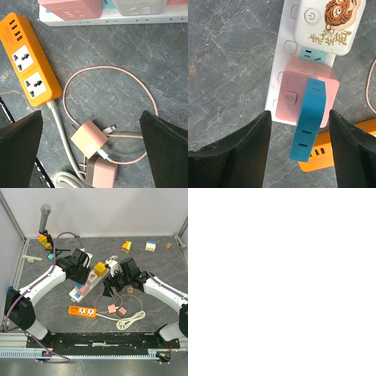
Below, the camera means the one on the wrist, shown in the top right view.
Length of the blue slab-shaped plug adapter seen at <309, 116>? No need to be exact. -> My estimate is 7 centimeters.
Quick check: the blue slab-shaped plug adapter seen at <309, 116> wider than 3 centimeters? -> no
So which is further, the pink cube-shaped adapter seen at <293, 82> or the long white power strip seen at <284, 48>? -> I'd go with the long white power strip.
